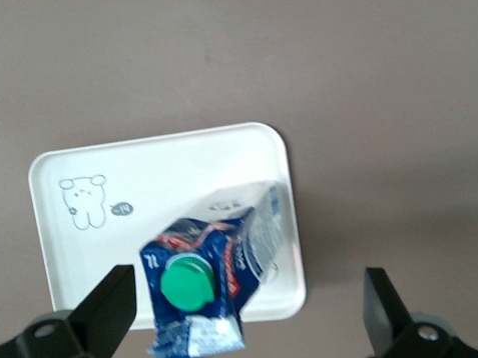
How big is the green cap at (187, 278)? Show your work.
Actual size ≈ 3.3 cm
Endpoints: (187, 255), (187, 311)
Apparent size = 311 - 255 = 56 px
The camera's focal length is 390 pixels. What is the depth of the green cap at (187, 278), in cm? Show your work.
Distance = focal length × actual size / apparent size = 390 × 3.3 / 56 = 23.0 cm
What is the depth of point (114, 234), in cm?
45.7
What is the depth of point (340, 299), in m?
0.431
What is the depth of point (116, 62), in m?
0.444
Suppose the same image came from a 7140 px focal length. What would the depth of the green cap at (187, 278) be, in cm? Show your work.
Distance = focal length × actual size / apparent size = 7140 × 3.3 / 56 = 420.8 cm
